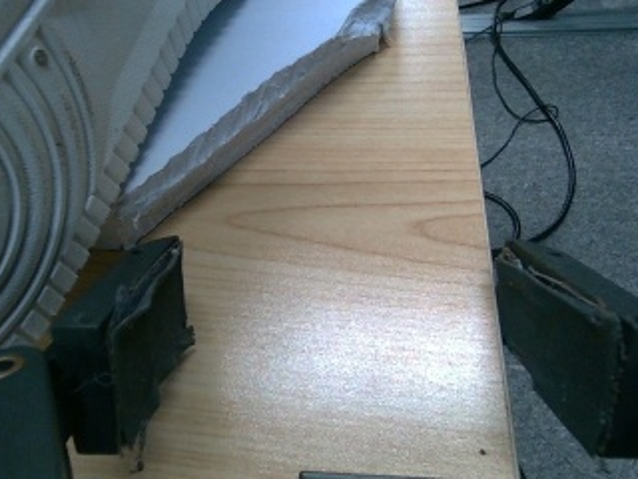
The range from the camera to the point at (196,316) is 10.7 centimetres.
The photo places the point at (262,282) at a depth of 11.0 centimetres.
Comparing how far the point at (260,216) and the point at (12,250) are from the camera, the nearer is the point at (12,250).
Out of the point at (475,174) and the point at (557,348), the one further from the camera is the point at (475,174).
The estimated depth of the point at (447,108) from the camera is 13.8 centimetres.
